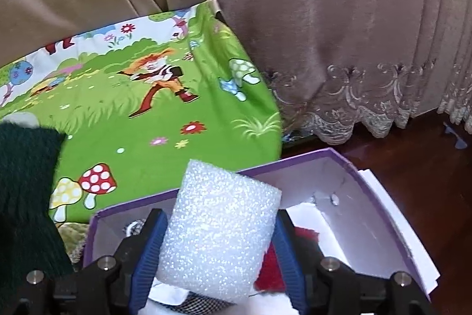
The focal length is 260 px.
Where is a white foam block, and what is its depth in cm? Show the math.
Location: (219, 232)
Edges: (170, 218), (267, 248)
Span in pixels = √((267 − 170)² + (248 − 218)²) = 102 px
Real span ≈ 4.5 cm
Distance = focal length × real span ÷ span in pixels = 260 × 4.5 ÷ 102 = 11.5 cm
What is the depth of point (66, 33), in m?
0.628
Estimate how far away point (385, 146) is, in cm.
109.5
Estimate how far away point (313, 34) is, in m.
0.696
